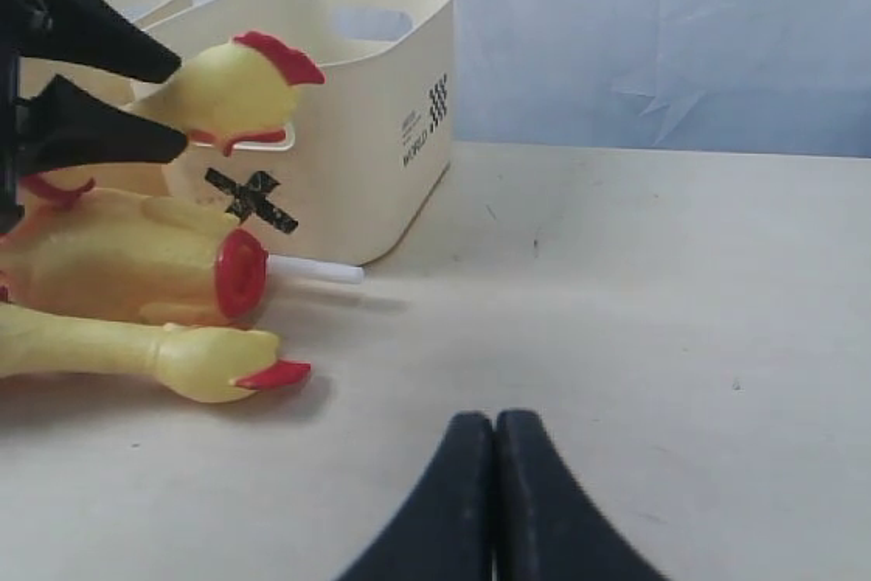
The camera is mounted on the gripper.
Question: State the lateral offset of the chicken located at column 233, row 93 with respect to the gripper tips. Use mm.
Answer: Left: 122 mm.

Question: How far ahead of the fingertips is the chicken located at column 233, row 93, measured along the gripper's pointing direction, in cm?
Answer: Roughly 27.7 cm.

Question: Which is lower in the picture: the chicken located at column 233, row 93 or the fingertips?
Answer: The fingertips.

